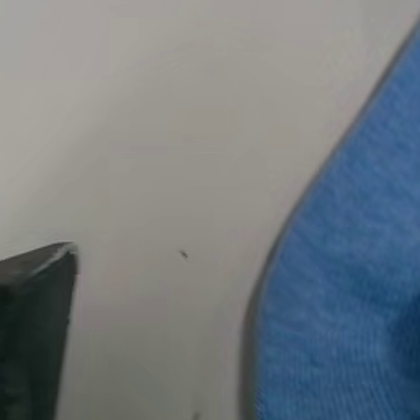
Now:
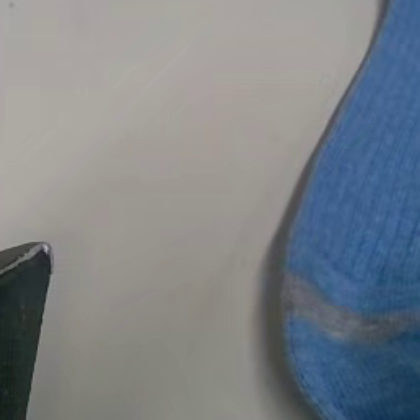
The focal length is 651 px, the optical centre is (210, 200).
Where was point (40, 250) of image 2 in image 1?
on the gripper
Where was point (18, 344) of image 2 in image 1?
on the gripper
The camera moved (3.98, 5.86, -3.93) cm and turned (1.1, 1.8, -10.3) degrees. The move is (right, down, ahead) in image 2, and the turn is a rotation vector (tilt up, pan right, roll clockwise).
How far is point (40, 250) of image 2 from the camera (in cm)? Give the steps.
Same point in image 1: it moves with the camera, so can't triangulate
Depth ≈ 9.6 cm
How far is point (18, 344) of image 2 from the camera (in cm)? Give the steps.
Same point in image 1: it moves with the camera, so can't triangulate
Depth ≈ 8.2 cm
